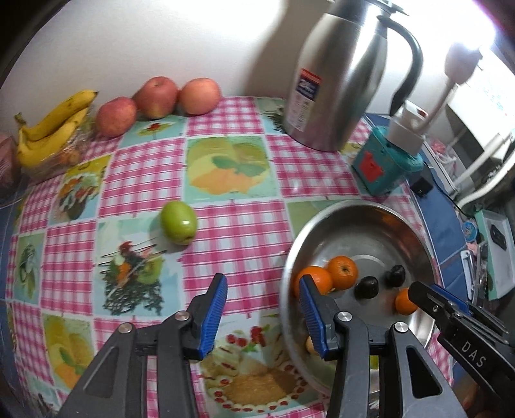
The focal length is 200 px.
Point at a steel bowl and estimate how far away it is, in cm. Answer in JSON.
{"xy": [415, 231], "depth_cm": 21.3}
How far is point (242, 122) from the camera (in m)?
0.294
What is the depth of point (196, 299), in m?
0.090
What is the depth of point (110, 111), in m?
0.210
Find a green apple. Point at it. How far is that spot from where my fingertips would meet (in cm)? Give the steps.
Where the fingertips would meet: pixel (260, 277), depth ≈ 13.1 cm
Green apple: pixel (178, 222), depth ≈ 17.6 cm
Forward = object depth − fingertip depth = 17.6 − 13.1 = 4.5 cm
Right of the fingertips ≈ -7.8 cm
Down from the fingertips ≈ -3.8 cm
Total distance = √(forward² + right² + down²) = √(4.5² + (-7.8)² + (-3.8)²) = 9.8 cm
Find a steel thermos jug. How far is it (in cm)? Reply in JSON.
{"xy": [341, 77], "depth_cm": 18.0}
